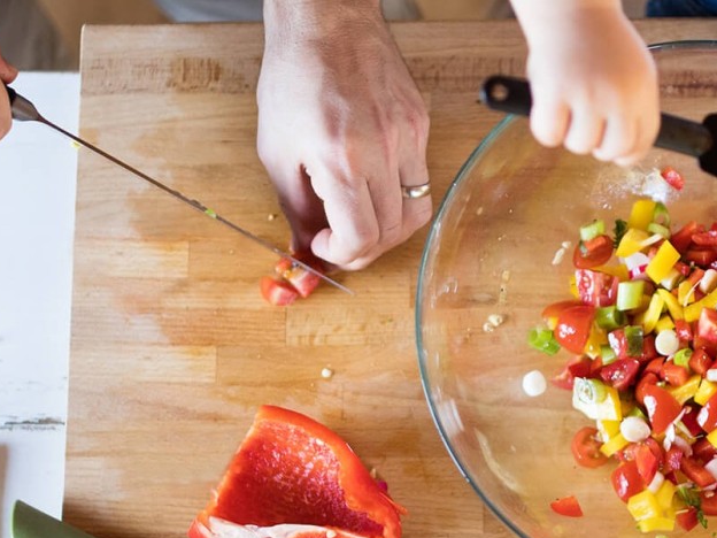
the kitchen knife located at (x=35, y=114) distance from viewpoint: 62.1 cm
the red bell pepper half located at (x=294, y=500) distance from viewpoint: 67.8 cm
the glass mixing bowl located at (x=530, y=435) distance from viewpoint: 67.8 cm
